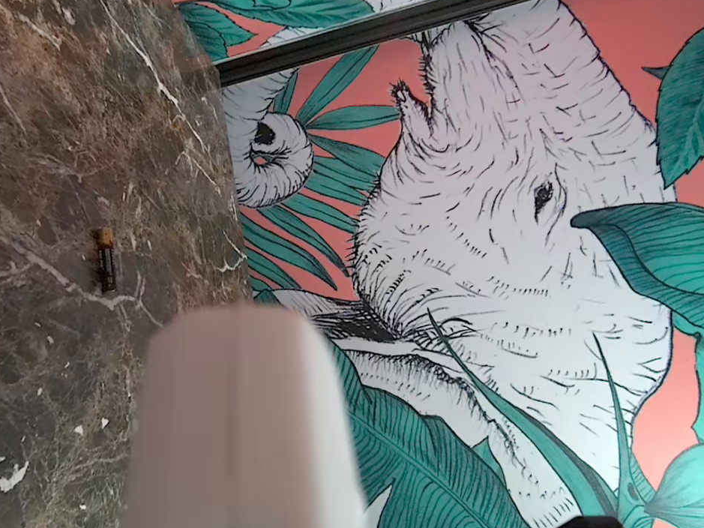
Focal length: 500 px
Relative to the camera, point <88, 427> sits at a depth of 28.9 cm.
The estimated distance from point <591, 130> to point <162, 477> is 90.7 cm.
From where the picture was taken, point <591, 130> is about 85.7 cm away.
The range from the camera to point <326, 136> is 87.9 cm.
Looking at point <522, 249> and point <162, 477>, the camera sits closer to point <162, 477>.
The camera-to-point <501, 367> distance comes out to 82.8 cm.
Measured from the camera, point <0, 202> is 24.3 cm away.
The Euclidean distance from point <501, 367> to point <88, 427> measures 66.4 cm.
